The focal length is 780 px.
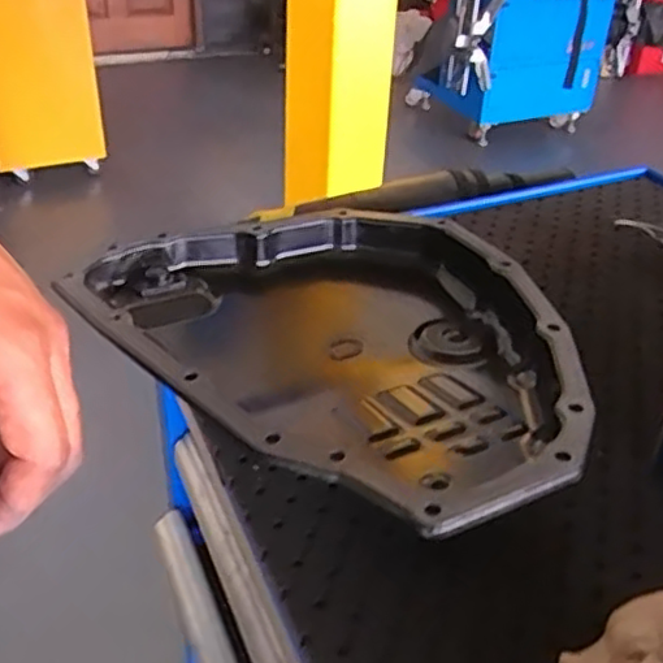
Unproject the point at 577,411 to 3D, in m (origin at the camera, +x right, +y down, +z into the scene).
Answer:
(0.113, 0.036, 0.358)

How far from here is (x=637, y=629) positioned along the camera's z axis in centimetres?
30.5

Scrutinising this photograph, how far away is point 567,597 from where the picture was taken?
33.8 cm

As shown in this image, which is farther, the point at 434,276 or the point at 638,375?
the point at 434,276

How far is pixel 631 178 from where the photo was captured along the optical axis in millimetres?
684

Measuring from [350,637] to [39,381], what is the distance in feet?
0.519

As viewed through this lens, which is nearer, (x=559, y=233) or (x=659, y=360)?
(x=659, y=360)

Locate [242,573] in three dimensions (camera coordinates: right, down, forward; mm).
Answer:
(-55, 150, 499)

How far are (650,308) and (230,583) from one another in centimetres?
32.6

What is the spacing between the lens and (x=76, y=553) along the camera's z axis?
138.8 centimetres

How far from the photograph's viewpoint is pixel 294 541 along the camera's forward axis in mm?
359

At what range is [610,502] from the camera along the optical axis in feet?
1.248

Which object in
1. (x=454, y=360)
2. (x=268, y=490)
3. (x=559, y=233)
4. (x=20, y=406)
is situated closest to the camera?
(x=20, y=406)

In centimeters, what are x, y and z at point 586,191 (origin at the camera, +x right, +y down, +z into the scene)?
(22.3, -12.3, 66.6)

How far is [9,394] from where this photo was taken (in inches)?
11.30

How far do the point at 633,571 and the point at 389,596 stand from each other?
0.110 meters

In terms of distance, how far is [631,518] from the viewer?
37.7cm

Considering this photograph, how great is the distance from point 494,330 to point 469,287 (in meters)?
0.040

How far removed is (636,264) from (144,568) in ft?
3.557

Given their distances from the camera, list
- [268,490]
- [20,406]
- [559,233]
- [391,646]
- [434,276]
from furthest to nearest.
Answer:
[559,233] → [434,276] → [268,490] → [391,646] → [20,406]

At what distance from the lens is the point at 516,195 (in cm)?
64.8

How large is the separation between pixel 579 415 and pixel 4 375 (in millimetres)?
243

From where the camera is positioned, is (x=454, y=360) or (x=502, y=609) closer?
(x=502, y=609)
